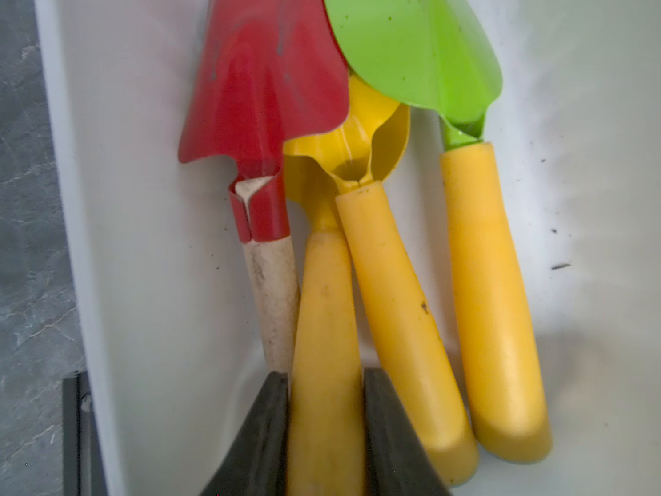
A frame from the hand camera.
is the green shovel located at column 411, row 38 down or up from the wooden handle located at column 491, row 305 in the frame up
Which horizontal direction in the frame leads the red shovel located at column 272, row 76 to the green shovel located at column 411, row 38? right
To get to the wooden handle in this view, which way must the red shovel located at column 272, row 76 slide, left or right? right
The red shovel located at column 272, row 76 remains still. In the picture, must the wooden handle travel down or up to get to it? up
